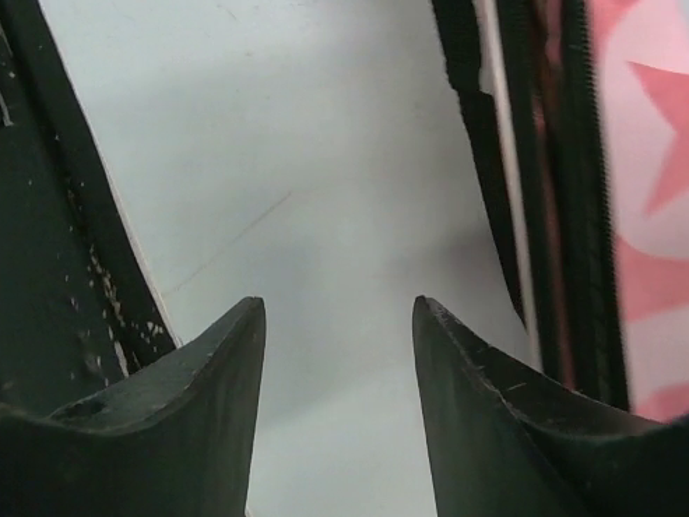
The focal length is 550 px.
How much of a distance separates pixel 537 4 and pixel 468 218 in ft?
0.43

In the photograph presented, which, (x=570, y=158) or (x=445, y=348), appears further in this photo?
(x=570, y=158)

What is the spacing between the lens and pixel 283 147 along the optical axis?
255 millimetres

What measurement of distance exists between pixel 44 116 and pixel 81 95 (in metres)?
0.02

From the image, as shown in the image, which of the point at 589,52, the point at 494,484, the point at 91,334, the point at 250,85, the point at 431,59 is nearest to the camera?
the point at 494,484

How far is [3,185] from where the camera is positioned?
213 millimetres

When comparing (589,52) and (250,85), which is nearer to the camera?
(589,52)

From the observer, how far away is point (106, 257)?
0.735 ft

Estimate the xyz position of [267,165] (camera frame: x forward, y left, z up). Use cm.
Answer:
(25.1, 3.6, 4.4)

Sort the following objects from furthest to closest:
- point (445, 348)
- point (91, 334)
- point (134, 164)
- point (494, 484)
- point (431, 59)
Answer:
point (431, 59) → point (134, 164) → point (91, 334) → point (445, 348) → point (494, 484)

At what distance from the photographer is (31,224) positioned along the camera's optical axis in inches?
8.42

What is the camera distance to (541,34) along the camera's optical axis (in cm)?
15.2

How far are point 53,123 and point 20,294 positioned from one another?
0.07 metres

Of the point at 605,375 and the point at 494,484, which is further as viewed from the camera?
the point at 605,375

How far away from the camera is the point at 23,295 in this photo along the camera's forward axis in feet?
0.68

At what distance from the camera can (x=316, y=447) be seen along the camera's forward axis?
23.2cm

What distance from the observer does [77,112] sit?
9.27 inches

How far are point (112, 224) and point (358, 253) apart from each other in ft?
0.36

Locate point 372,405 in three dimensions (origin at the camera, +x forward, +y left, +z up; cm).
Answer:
(24.2, -1.2, -6.5)

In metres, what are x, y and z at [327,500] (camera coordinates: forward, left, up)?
(0.229, 0.007, -0.101)

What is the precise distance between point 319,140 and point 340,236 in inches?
1.90

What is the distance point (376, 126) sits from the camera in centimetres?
26.9
